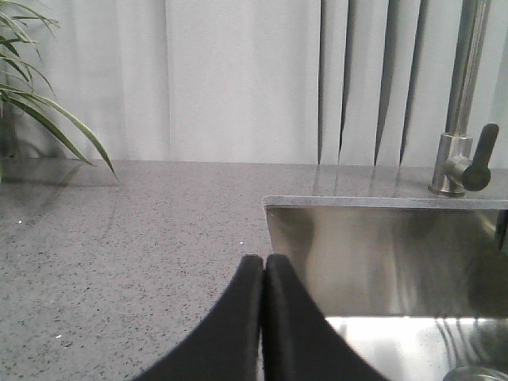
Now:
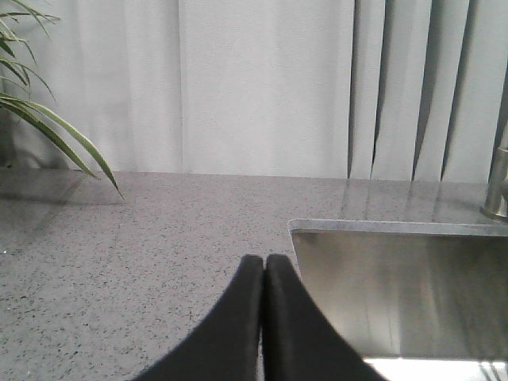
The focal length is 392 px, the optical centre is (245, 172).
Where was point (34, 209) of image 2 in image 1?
[39, 190]
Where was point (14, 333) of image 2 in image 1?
[37, 277]
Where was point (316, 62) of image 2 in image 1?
[288, 61]
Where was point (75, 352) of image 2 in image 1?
[88, 288]
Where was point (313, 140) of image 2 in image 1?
[287, 131]
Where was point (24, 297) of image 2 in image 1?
[41, 253]
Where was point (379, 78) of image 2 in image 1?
[344, 75]
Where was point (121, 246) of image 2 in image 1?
[118, 217]
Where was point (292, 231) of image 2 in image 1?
[266, 206]
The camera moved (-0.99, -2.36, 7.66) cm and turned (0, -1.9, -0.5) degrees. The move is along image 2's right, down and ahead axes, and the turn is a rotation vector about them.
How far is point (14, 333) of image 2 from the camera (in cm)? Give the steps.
Match in image 1: (37, 277)
Lens distortion: small
Corrected for the turn = (37, 277) rotated by (0, 1.9, 0.5) degrees = (52, 274)
Parallax in y = 274 − 333 = -59 px
Pixels from centre = 274 − 172 = 102 px
Depth = (focal length × move down − pixels from centre × move ahead) ÷ parallax = (392 × (-2.36) − 102 × 7.66) ÷ (-59) = (-925.12 − 781.32) ÷ (-59) = -1706.44 ÷ (-59) = 28.9 cm
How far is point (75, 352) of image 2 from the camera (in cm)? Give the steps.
Match in image 1: (88, 288)
Lens distortion: small
Corrected for the turn = (88, 288) rotated by (0, 1.9, 0.5) degrees = (102, 285)
Parallax in y = 285 − 352 = -67 px
Pixels from centre = 285 − 172 = 113 px
Depth = (focal length × move down − pixels from centre × move ahead) ÷ parallax = (392 × (-2.36) − 113 × 7.66) ÷ (-67) = (-925.12 − 865.58) ÷ (-67) = -1790.7 ÷ (-67) = 26.7 cm
